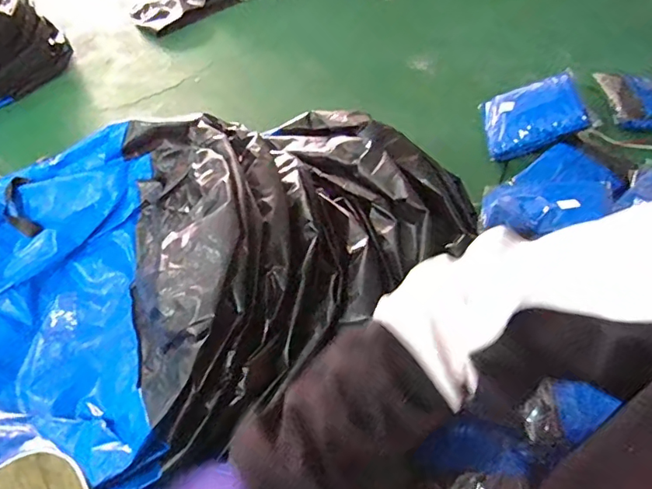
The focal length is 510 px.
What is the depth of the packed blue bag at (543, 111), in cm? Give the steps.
Endpoints: (485, 135), (582, 99)
True span: about 29.8 cm
Span in the image = sqrt((582 - 485)^2 + (135 - 99)^2) = 103 px
Depth = focal length * true span / span in the image = 510 * 29.8 / 103 = 147.6 cm
